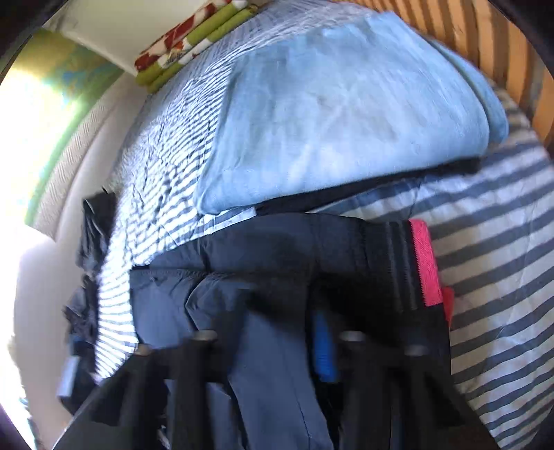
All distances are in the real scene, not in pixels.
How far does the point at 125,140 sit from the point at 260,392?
1.337m

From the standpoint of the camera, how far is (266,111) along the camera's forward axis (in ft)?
0.585

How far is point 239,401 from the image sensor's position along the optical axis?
150mm

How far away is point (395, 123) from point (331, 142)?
1.93 inches

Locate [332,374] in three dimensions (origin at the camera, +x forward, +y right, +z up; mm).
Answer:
(65, 20, -48)

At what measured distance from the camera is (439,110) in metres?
0.093

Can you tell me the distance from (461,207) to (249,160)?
174 millimetres

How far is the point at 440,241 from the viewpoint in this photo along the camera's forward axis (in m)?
0.119

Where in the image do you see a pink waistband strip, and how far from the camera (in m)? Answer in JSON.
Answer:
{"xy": [425, 263], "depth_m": 0.106}

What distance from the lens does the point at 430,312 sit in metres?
0.100

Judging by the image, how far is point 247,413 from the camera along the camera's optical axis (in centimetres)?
14.4

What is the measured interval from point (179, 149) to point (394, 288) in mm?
420

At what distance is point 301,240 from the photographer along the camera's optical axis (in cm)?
15.6

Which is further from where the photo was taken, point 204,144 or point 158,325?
point 204,144

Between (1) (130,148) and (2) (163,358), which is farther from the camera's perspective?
(1) (130,148)

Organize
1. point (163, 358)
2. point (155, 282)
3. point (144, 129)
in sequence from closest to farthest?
1. point (163, 358)
2. point (155, 282)
3. point (144, 129)

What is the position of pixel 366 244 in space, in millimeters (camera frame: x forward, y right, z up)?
(125, 55, -1)

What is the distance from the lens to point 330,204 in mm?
169
